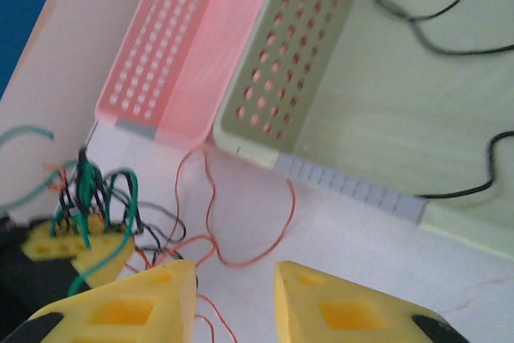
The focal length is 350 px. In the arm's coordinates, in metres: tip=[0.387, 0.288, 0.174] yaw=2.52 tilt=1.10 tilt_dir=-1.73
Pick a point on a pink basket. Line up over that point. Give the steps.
Pink basket: at (188, 35)
Where the gripper would land: (410, 301)
Gap right in the image: about -0.198 m
Gap up in the image: about 0.318 m
Image right, in the arm's axes = (cos(yaw), sin(yaw)) = (cos(2.52), sin(2.52)) = (-0.813, 0.582)
Image up, in the arm's axes = (-sin(yaw), cos(yaw)) = (-0.582, -0.813)
Move = gap right * image right + gap up * image up = -0.198 * (-0.813, 0.582) + 0.318 * (-0.582, -0.813) = (-0.024, -0.374) m
Goal = tip + move = (0.387, 0.288) + (-0.024, -0.374) = (0.363, -0.086) m
Distance to move = sqrt((-0.024)^2 + (-0.374)^2) = 0.375 m
Lined up before moving (within 0.02 m)? 0.375 >= 0.02, so no
